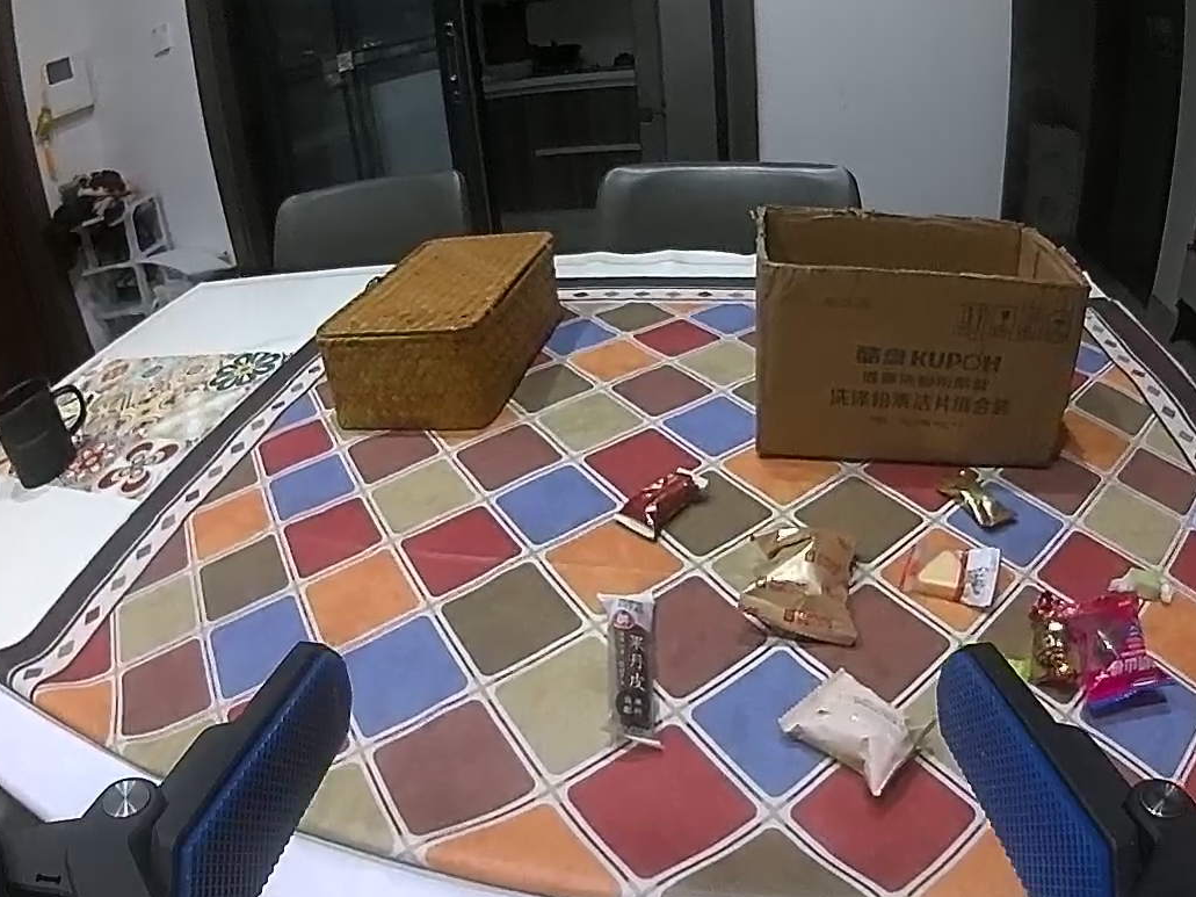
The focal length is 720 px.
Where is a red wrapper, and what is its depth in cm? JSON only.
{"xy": [649, 513], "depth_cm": 46.4}
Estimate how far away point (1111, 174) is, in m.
2.804
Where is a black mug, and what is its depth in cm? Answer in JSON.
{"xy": [36, 439], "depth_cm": 56.3}
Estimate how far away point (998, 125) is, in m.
1.393
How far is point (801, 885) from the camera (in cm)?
26.0
